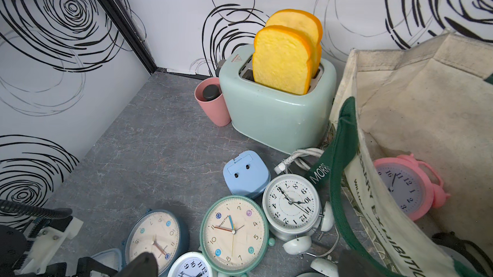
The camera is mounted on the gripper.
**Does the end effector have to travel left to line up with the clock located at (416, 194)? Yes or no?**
no

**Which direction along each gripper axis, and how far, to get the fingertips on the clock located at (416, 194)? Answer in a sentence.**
Using the gripper's own axes, the move from the fingertips to the clock located at (416, 194) is 27.9 cm to the right, 11.8 cm down and 19.7 cm forward.

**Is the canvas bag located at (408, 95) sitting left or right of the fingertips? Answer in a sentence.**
From the hand's current position, the canvas bag located at (408, 95) is to the right.

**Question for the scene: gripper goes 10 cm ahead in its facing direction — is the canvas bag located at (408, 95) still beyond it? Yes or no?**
yes

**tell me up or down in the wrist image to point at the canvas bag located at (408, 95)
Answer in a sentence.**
To aim directly at the canvas bag located at (408, 95), the end effector must shift, in its own camera frame, up.

